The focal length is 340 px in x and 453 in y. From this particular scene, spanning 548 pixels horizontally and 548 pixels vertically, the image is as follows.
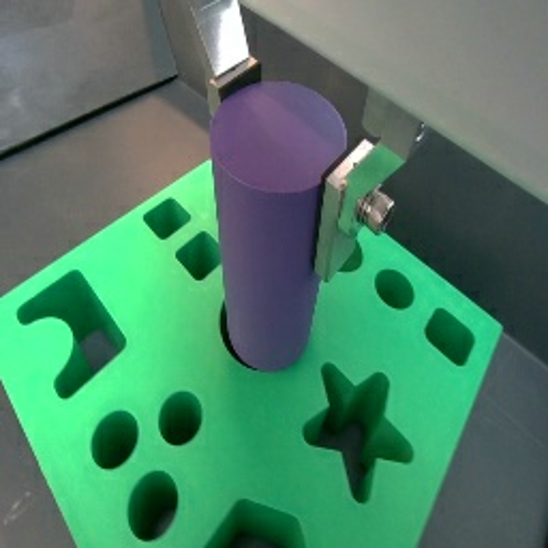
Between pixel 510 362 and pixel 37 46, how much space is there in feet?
1.685

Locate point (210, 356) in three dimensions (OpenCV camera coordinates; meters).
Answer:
(-0.032, 0.035, 0.188)

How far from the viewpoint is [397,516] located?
15.2 cm

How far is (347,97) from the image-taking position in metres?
0.311

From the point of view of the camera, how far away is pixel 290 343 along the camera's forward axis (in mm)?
166

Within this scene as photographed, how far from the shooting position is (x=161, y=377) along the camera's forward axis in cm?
17.9

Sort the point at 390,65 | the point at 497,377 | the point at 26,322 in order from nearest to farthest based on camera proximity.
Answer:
the point at 390,65 < the point at 26,322 < the point at 497,377

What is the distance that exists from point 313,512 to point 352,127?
0.841 feet

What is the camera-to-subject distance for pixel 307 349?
195 mm

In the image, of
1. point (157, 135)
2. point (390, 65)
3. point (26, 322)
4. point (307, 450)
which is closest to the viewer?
point (390, 65)

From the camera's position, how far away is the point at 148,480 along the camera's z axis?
0.517 feet

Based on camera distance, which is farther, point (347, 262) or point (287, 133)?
point (347, 262)

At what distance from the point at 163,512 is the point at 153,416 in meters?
0.048

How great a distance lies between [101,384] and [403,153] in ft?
0.539

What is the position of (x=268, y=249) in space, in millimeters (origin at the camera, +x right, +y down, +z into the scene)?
(0, -7, 122)

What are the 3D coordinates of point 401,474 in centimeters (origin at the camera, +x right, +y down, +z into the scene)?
(6.5, 7.4, 16.3)

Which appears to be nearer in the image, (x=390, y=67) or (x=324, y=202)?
(x=390, y=67)

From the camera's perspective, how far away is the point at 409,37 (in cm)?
6.7

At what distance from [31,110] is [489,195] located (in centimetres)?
44.5

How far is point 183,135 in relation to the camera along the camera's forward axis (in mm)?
385

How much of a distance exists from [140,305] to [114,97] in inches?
11.31

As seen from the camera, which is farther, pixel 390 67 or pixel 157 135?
pixel 157 135

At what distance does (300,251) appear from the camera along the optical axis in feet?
0.414
